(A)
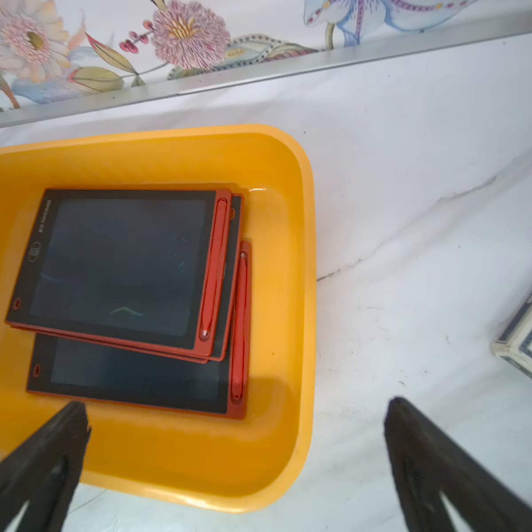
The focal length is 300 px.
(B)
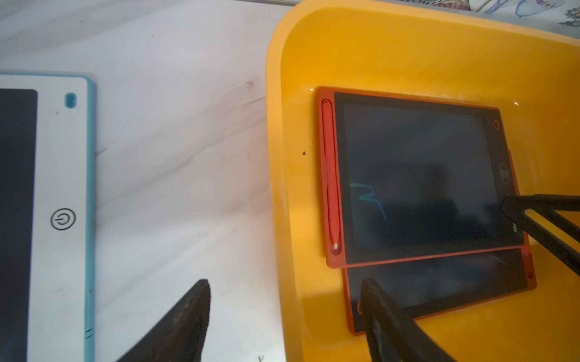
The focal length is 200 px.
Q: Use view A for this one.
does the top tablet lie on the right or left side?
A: left
